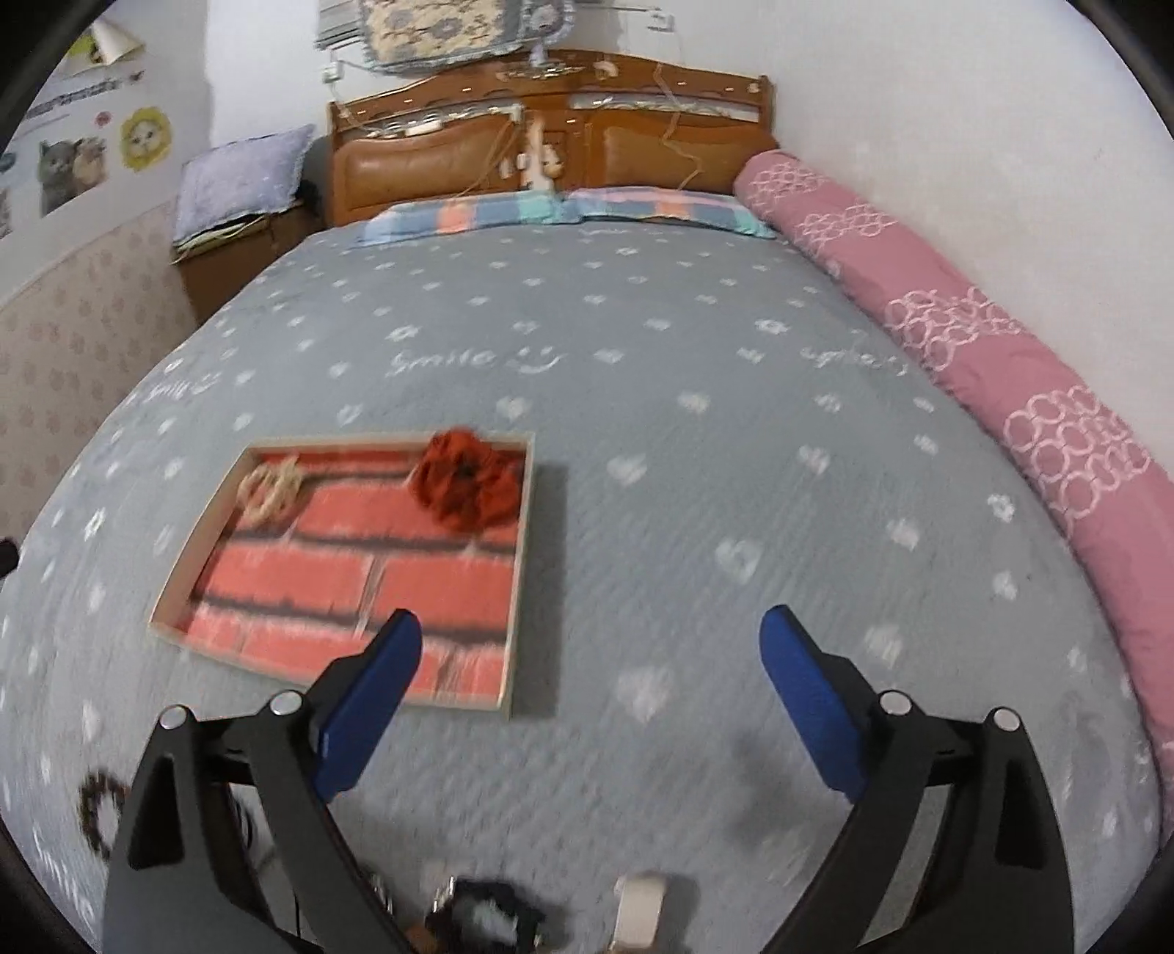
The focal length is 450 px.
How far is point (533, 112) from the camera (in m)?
1.263
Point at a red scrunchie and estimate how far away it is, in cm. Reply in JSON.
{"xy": [470, 485], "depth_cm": 35.7}
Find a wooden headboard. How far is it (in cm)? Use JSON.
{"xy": [609, 117], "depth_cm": 128.8}
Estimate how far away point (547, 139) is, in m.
1.308
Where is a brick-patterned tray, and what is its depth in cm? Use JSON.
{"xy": [291, 597], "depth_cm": 30.5}
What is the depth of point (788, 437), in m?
0.460
